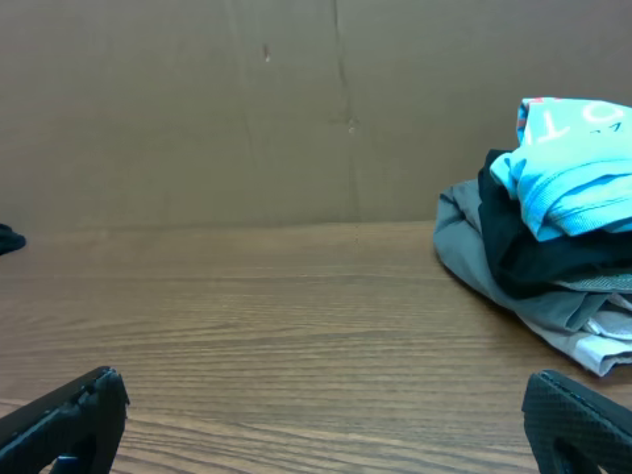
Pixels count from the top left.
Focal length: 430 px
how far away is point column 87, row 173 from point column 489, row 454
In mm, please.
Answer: approx. 718 mm
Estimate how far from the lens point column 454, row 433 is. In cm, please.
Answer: approx. 29.5 cm
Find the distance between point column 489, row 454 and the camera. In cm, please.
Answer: approx. 27.7 cm
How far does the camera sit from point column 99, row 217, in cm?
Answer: approx. 76.3 cm
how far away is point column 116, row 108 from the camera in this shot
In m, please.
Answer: approx. 0.660 m
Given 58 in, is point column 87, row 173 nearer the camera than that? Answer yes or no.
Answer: yes
